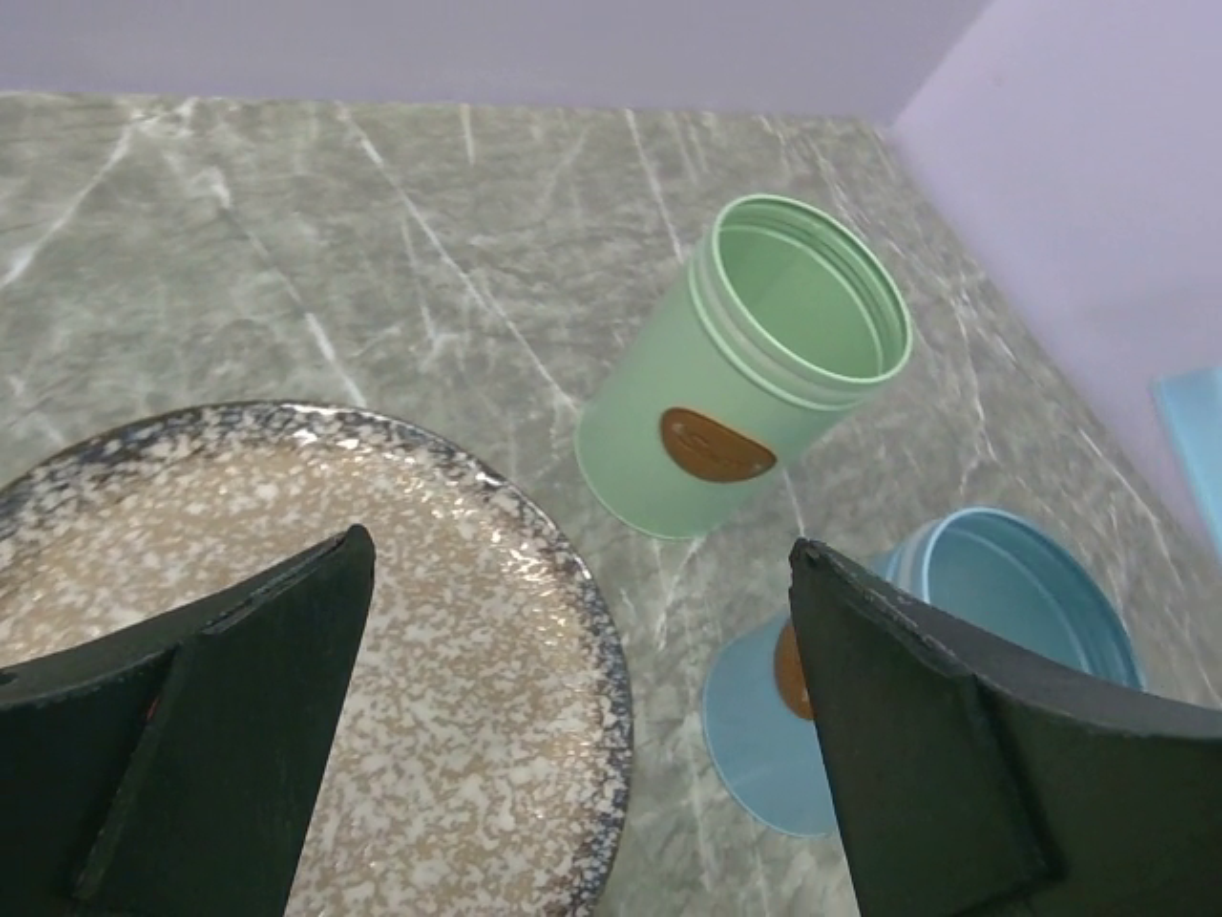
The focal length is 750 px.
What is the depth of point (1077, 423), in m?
0.667
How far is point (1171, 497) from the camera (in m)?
0.662
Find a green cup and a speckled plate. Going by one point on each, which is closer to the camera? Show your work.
Green cup: pixel (833, 329), depth ≈ 38.2 cm
Speckled plate: pixel (472, 797), depth ≈ 30.4 cm
Comparison: 30.4 < 38.2
Answer: speckled plate
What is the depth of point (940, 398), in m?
0.596
